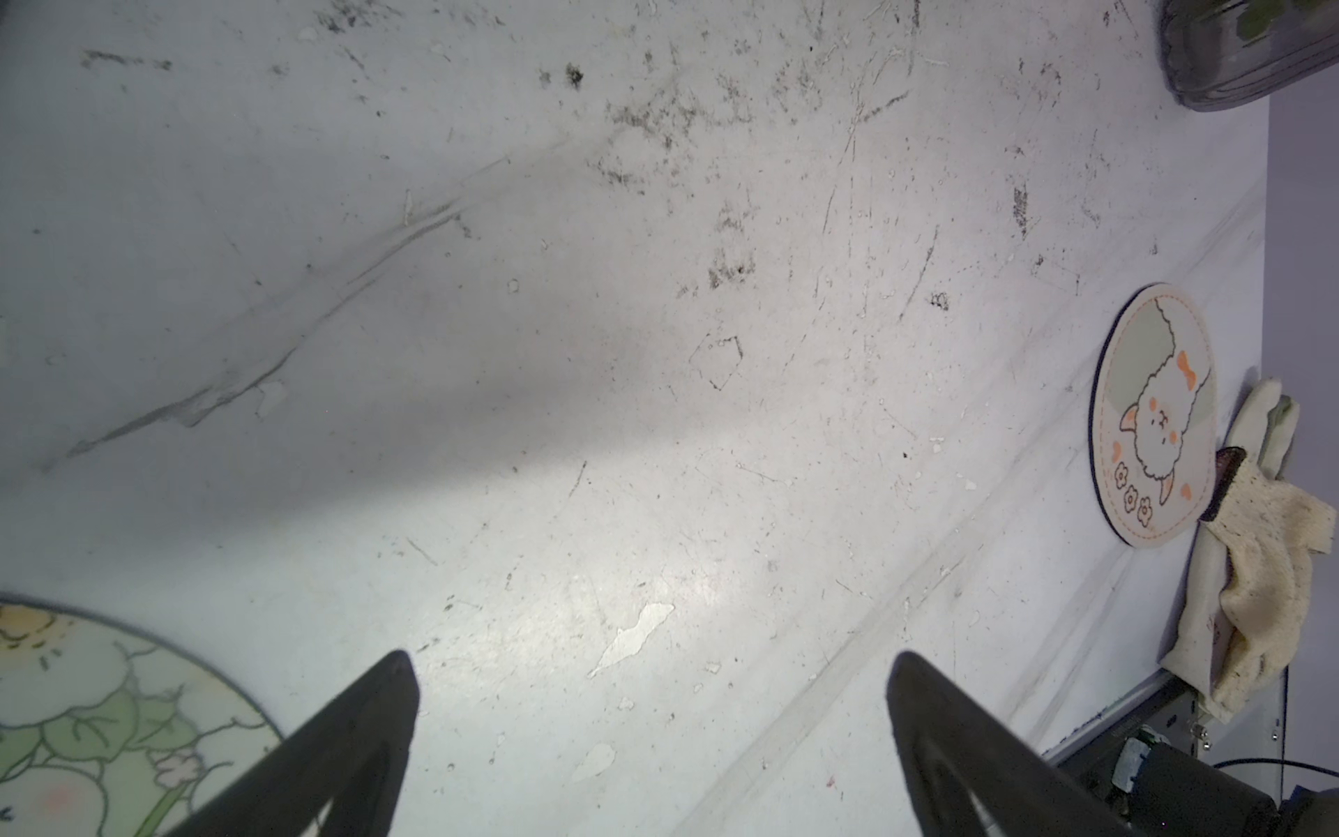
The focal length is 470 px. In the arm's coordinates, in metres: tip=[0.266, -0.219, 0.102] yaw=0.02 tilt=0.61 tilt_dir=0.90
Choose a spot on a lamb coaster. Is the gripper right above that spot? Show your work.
Lamb coaster: pixel (1151, 413)
Where the gripper would land: (570, 558)
Offset right in the picture ≈ 0.415 m
Offset up in the picture ≈ 0.046 m
Picture right, in the arm's axes = (cos(yaw), sin(yaw)) = (cos(0.02), sin(0.02)) = (1.000, 0.020)
Picture up, in the arm's axes = (-sin(yaw), cos(yaw)) = (-0.020, 1.000)
Move = offset right · picture right + offset up · picture up = 0.415 · (1.000, 0.020) + 0.046 · (-0.020, 1.000) = (0.414, 0.054) m
New position = tip + move = (0.266, -0.219) + (0.414, 0.054) = (0.680, -0.165) m
Distance to move = √(0.414² + 0.054²) = 0.418 m
Lined up (within 0.02 m)? 0.418 ≥ 0.02, so no
